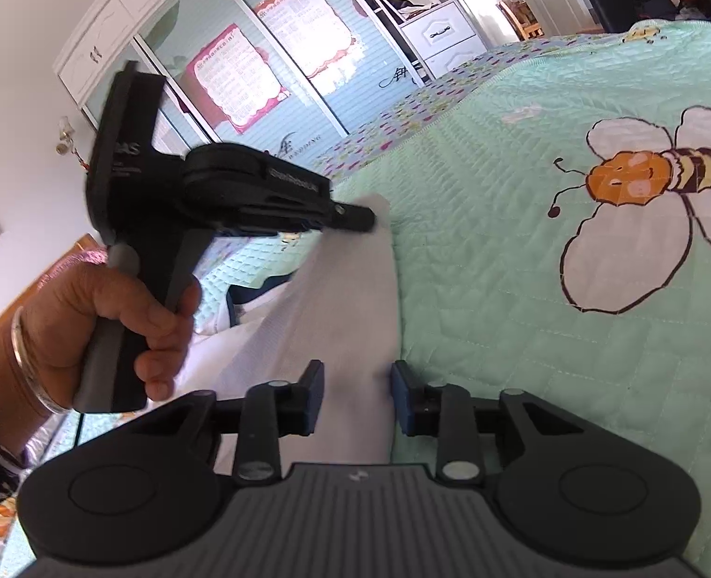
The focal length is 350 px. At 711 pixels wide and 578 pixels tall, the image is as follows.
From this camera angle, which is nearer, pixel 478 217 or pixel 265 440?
pixel 265 440

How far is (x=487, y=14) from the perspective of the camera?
8.904 ft

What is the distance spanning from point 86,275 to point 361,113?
2.10m

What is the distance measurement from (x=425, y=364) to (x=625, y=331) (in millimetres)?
86

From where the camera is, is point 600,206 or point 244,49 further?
point 244,49

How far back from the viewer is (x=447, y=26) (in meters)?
1.55

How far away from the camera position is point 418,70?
1.78 m

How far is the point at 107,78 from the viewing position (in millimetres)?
1727

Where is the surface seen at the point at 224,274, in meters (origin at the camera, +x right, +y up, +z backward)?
(-0.238, 0.026, -0.606)

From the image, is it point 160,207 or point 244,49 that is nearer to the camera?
point 160,207

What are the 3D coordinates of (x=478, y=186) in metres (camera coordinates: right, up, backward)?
(0.095, 0.080, -0.252)

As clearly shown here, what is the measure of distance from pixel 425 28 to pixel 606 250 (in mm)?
2100

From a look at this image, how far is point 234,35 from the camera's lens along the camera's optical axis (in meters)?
1.65

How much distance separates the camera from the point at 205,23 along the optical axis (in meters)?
1.58

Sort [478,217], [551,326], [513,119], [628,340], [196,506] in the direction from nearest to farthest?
[196,506] < [628,340] < [551,326] < [478,217] < [513,119]

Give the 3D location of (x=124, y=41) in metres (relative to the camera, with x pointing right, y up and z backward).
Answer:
(-1.625, 1.723, -1.563)

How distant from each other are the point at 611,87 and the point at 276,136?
2.09 meters

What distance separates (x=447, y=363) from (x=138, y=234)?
0.546 feet

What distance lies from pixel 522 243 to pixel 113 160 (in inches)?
8.33

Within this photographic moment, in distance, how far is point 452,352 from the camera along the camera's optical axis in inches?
5.71

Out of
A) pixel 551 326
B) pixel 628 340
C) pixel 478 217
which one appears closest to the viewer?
pixel 628 340

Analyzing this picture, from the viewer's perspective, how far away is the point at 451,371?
5.38 inches

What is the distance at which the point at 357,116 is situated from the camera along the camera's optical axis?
195.2 centimetres
